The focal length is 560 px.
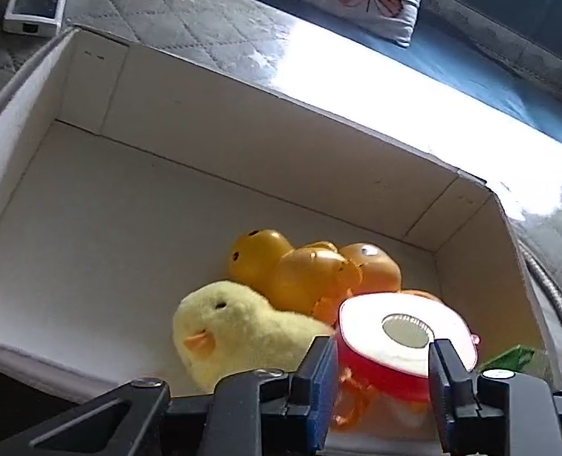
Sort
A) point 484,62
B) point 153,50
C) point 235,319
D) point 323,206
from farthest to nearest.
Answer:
point 484,62 > point 323,206 > point 153,50 > point 235,319

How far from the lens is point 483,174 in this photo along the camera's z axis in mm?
489

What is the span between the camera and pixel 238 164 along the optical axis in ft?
1.09

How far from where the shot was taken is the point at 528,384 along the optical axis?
0.10m

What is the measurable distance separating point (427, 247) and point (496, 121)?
28.8cm

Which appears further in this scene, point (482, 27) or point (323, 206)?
point (482, 27)

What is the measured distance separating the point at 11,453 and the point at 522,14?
2.00m

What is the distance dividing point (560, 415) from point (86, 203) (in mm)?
257

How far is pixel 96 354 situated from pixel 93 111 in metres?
0.14

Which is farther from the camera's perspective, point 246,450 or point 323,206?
point 323,206

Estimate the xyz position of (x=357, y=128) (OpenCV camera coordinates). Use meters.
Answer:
(0.043, -0.057, 0.311)

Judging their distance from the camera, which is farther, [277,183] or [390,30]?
[390,30]

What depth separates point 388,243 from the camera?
0.36m

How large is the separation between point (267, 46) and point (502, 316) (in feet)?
1.07

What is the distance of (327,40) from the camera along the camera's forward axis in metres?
0.55

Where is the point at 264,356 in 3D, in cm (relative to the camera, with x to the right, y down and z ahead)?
(-0.7, 5.0, 21.3)

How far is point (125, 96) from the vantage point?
299 mm

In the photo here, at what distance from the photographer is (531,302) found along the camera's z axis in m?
0.27

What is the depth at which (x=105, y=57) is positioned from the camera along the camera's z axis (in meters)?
0.28

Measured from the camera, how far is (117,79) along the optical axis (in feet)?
0.96

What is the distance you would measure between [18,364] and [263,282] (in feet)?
0.43

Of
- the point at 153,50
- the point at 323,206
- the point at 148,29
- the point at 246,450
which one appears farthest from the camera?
the point at 148,29

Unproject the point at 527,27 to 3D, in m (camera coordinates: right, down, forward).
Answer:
(0.847, -0.718, 1.716)
